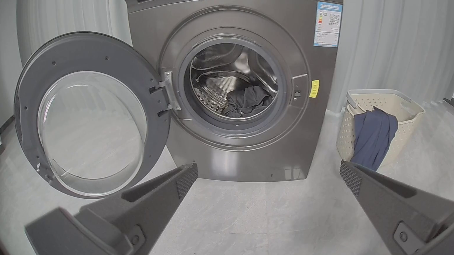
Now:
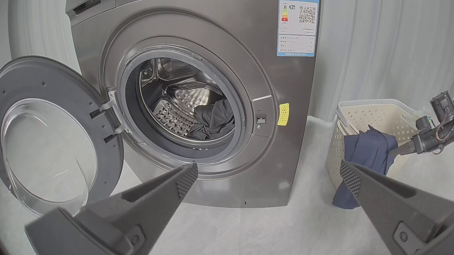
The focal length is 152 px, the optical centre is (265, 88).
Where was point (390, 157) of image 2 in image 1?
[392, 132]
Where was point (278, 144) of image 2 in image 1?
[308, 115]
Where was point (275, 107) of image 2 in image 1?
[309, 83]
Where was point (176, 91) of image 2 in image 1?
[208, 79]
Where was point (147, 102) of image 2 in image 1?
[192, 85]
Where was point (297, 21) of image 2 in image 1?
[327, 23]
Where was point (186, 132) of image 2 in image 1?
[222, 113]
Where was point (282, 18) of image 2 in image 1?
[318, 21]
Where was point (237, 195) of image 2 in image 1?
[266, 166]
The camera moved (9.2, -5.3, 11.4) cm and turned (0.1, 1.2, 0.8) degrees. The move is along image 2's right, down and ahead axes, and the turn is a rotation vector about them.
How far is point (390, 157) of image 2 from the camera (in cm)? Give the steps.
Match in image 1: (392, 132)
Lens distortion: too large to triangulate
Estimated depth ≈ 35.2 cm
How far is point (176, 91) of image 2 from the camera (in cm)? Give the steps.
Match in image 1: (208, 79)
Lens distortion: too large to triangulate
Estimated depth ≈ 61.9 cm
